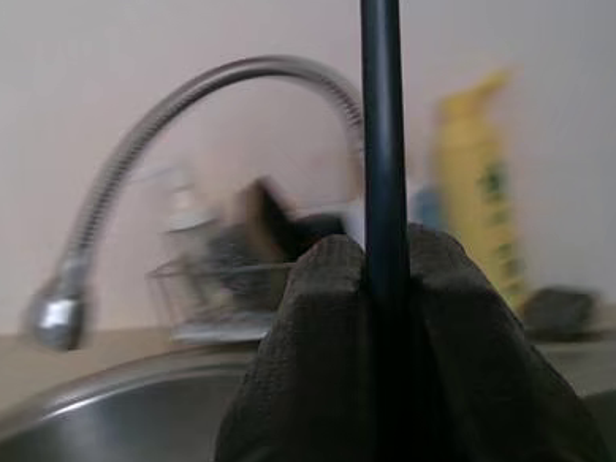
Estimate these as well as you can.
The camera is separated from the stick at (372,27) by 8.0cm.
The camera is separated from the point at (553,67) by 45.3cm.
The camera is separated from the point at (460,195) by 46.5cm.
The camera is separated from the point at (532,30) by 45.3cm.
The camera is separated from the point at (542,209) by 48.5cm.
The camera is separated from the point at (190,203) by 60.1cm.
